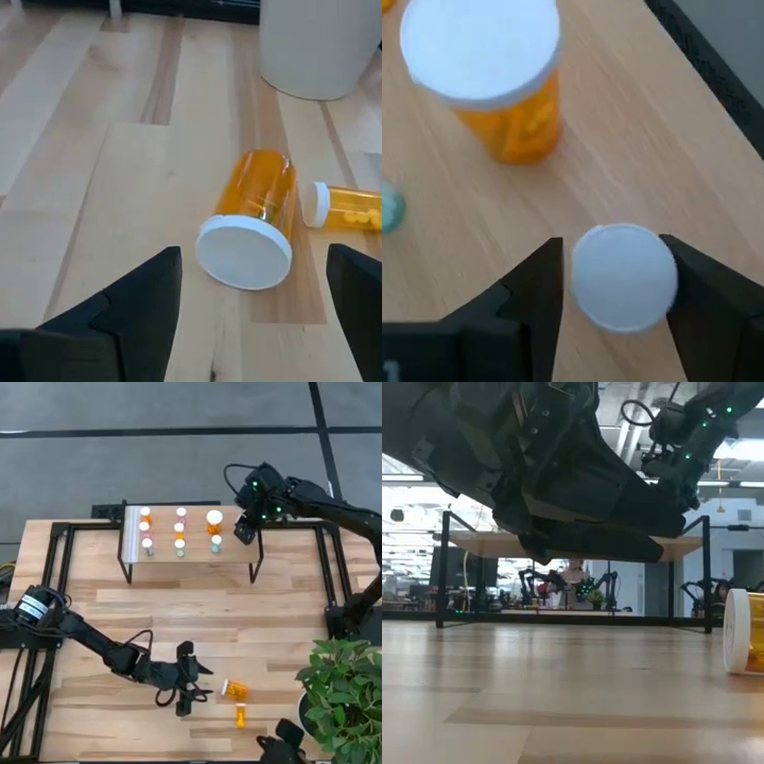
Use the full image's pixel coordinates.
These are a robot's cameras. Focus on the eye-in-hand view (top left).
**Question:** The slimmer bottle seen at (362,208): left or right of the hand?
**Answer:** right

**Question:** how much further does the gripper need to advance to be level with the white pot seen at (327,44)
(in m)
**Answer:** 0.207 metres

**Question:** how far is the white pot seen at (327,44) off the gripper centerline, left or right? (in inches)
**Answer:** right: 2.9 inches

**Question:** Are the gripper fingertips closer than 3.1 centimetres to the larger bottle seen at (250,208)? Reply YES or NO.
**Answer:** NO

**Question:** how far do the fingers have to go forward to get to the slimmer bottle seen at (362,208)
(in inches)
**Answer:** 3.8 inches

